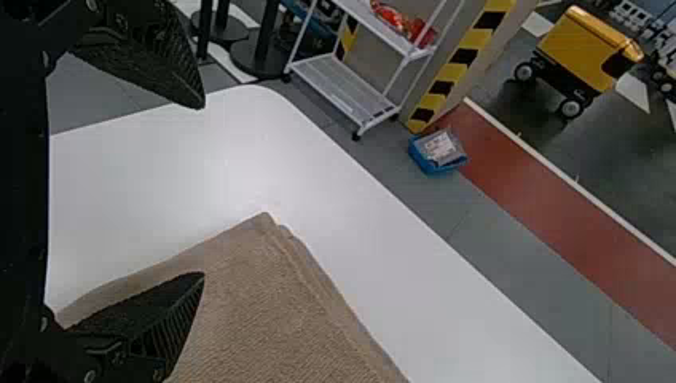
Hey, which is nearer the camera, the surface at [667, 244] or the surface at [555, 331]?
surface at [555, 331]

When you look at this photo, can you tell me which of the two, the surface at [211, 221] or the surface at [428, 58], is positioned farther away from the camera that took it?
surface at [428, 58]

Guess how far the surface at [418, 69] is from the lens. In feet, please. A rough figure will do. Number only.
6

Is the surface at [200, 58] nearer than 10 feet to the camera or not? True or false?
true

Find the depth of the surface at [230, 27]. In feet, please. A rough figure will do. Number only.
6

